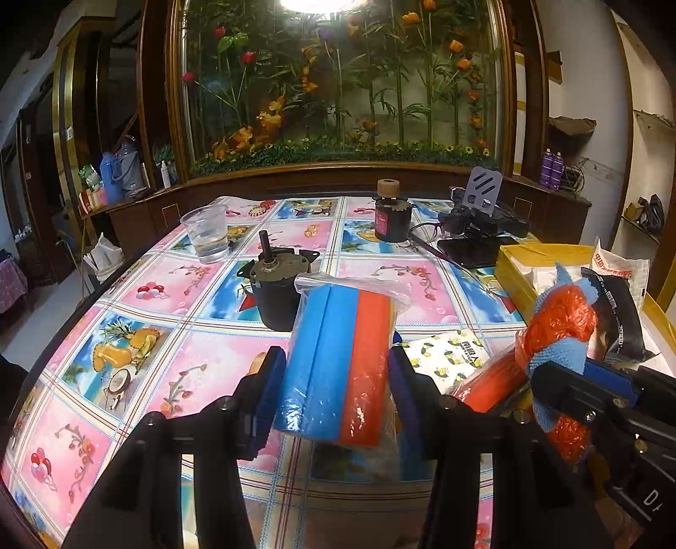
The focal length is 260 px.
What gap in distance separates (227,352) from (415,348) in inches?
6.56

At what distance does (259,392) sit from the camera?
85 millimetres

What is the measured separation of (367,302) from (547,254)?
1.081ft

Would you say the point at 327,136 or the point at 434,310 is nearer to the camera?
the point at 434,310

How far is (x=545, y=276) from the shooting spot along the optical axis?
0.28 metres

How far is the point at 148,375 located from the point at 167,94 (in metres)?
1.56

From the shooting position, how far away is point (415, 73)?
947mm

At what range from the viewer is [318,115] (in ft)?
3.61

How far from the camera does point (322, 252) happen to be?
0.37 meters

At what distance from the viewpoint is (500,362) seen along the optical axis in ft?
0.51

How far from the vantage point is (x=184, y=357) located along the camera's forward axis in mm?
214

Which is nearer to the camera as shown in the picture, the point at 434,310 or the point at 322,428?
the point at 322,428

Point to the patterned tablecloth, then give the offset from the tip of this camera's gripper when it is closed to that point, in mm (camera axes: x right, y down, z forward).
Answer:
[169,346], offset (-173, 30, 93)

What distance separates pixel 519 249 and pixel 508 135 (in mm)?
1215

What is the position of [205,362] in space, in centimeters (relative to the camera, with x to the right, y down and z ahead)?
(-12.0, 7.3, 21.0)

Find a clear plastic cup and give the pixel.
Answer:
(207, 232)

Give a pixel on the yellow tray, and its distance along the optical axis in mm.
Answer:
[520,270], 239 mm

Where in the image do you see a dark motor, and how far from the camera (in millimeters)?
(275, 292), 217 millimeters

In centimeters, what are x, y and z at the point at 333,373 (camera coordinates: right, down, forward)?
(-0.1, 3.8, 10.6)

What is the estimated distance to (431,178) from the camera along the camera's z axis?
1.16 meters

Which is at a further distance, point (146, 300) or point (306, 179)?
point (306, 179)
